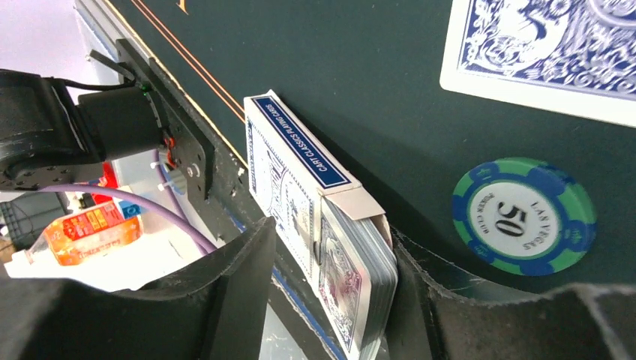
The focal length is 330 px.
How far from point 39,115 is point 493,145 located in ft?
1.00

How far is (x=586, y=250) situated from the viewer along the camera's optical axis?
9.2cm

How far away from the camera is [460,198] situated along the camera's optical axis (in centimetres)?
11.4

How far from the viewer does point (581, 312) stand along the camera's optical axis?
0.03 m

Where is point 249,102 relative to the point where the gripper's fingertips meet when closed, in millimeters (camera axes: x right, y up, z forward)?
(-39, 71, 28)

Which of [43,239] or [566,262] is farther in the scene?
[43,239]

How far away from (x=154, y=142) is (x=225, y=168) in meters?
0.10

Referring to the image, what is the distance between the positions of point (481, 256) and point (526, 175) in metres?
0.04

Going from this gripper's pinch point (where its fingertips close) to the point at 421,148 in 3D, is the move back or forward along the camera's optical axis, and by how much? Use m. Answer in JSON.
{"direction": "back", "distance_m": 0.022}

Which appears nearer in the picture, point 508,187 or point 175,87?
point 508,187

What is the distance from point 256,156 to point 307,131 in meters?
0.04

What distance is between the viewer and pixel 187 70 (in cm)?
26.3

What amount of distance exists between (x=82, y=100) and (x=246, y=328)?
280 millimetres

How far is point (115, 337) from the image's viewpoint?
1.74 inches

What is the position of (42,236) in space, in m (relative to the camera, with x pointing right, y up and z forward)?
(-0.512, -0.095, 0.584)

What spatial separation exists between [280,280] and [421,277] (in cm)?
19.6

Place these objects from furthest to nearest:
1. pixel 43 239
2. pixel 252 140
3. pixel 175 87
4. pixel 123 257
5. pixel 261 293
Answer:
1. pixel 123 257
2. pixel 43 239
3. pixel 175 87
4. pixel 252 140
5. pixel 261 293

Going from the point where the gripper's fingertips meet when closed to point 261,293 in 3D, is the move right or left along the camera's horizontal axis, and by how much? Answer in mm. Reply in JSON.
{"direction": "left", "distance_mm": 22}

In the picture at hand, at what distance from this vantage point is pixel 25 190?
26.6 centimetres

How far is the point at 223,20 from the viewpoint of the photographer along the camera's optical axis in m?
0.20

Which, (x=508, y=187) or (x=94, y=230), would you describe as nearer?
(x=508, y=187)

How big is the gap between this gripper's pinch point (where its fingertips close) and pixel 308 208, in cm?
1.8

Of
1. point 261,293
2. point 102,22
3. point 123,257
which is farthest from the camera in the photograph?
point 123,257

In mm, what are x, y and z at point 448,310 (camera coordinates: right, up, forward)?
(23, -23, 60)

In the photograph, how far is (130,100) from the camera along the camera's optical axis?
11.65 inches

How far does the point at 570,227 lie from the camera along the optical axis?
0.300 ft

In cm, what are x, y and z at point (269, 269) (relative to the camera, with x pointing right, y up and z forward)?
(-2.4, -3.7, 14.1)
